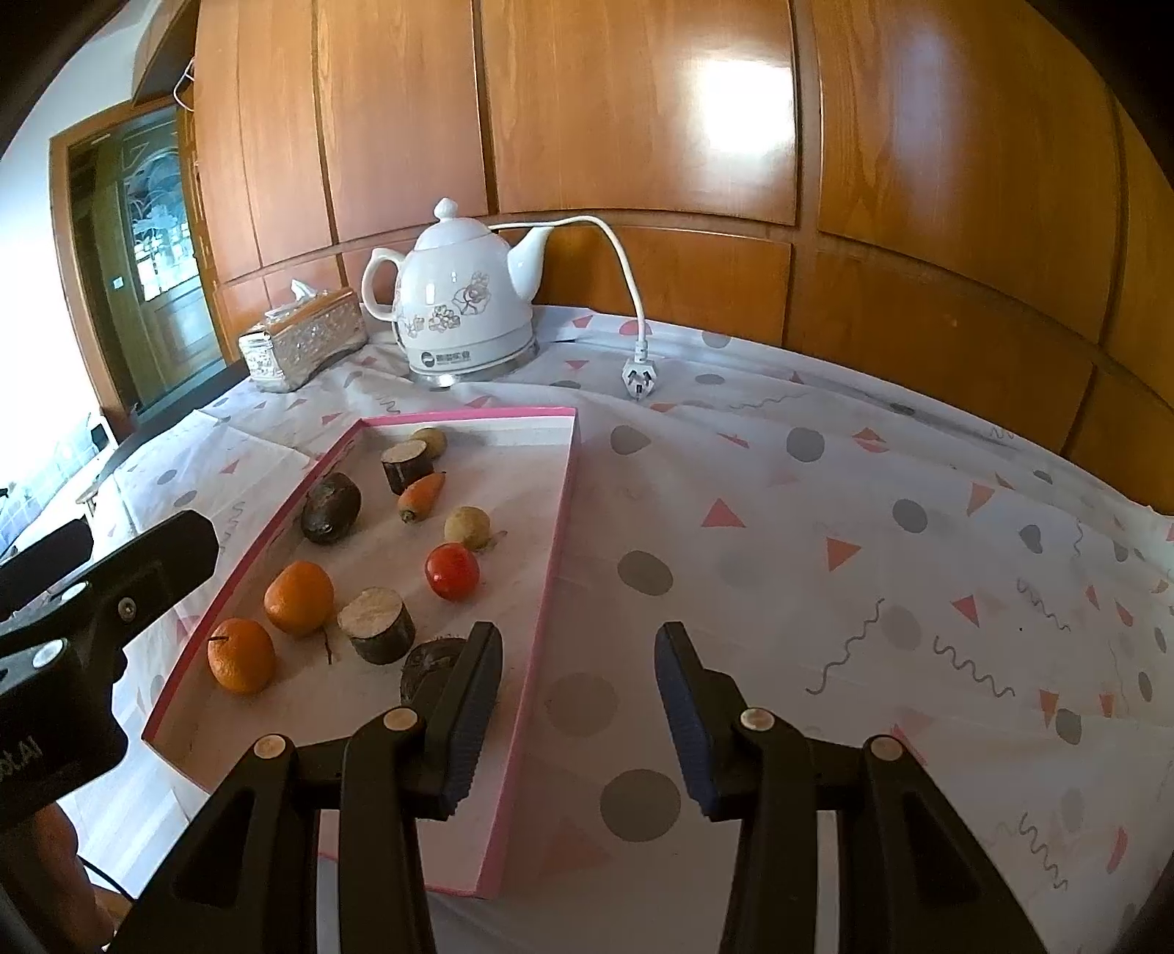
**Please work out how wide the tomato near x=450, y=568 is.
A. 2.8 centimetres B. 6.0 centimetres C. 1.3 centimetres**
A. 2.8 centimetres

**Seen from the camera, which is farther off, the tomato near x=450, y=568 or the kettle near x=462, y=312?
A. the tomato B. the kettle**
B. the kettle

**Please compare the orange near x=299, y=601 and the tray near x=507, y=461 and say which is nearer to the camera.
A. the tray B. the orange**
B. the orange

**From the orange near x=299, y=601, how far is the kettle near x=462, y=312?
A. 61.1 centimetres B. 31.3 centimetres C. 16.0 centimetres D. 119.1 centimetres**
B. 31.3 centimetres

